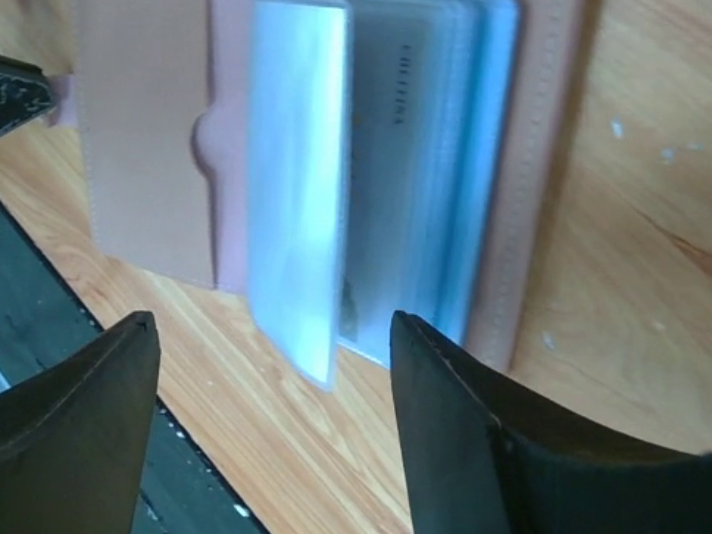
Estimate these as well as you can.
> Estimate how far from the lens the credit cards seen at (414, 165) is.
1) 0.04 m 2) 0.08 m 3) 0.15 m 4) 0.29 m
3) 0.15 m
> Say the depth of pixel (358, 184).
1) 0.16 m 2) 0.09 m 3) 0.30 m
1) 0.16 m
> What is the distance between pixel (227, 15) and the credit cards seen at (414, 165), measured point to point?
1) 0.07 m 2) 0.03 m 3) 0.01 m
1) 0.07 m
> Can you estimate how far pixel (131, 397) is from pixel (408, 105)?
1) 0.18 m 2) 0.09 m
2) 0.09 m
